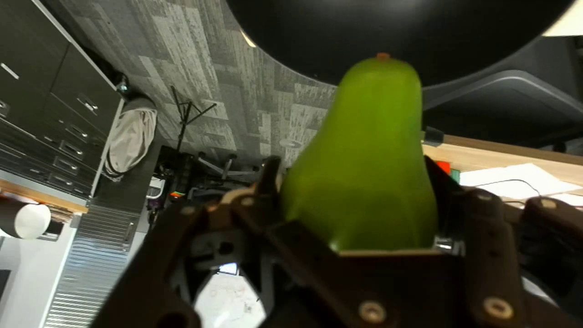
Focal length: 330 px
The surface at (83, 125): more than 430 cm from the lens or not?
Nope.
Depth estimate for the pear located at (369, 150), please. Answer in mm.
Estimated at 125 mm.
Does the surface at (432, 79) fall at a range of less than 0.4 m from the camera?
Yep.
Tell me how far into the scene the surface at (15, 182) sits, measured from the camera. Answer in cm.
148.9 cm, roughly.
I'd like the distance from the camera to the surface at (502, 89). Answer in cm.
About 94.8 cm.
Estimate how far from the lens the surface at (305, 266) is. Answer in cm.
Around 7.9 cm.
